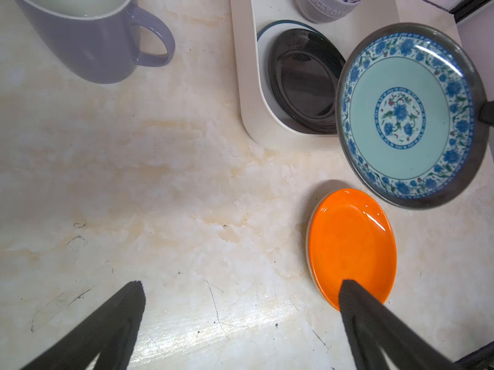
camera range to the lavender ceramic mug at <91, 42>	15.7 centimetres
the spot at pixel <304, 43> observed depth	30.5 centimetres
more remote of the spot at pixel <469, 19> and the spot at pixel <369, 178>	the spot at pixel <469, 19>
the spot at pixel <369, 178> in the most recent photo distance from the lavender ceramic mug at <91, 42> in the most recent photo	25.3 centimetres
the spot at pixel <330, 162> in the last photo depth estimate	32.5 centimetres
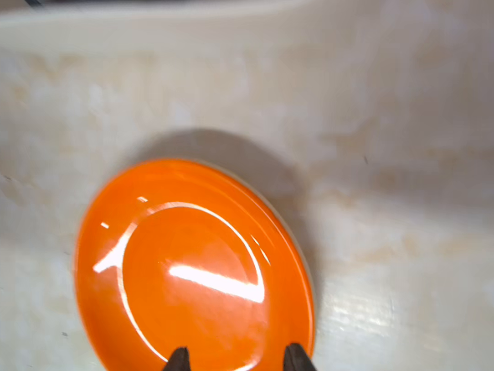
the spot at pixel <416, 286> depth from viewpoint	15.5 centimetres
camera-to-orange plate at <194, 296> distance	19.1 centimetres
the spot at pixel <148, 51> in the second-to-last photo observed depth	23.9 centimetres
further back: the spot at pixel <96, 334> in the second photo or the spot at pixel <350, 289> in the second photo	the spot at pixel <96, 334> in the second photo
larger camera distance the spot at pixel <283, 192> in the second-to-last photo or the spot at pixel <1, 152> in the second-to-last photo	the spot at pixel <283, 192> in the second-to-last photo
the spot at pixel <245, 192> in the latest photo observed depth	15.5 centimetres
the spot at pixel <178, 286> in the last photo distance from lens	19.4 centimetres
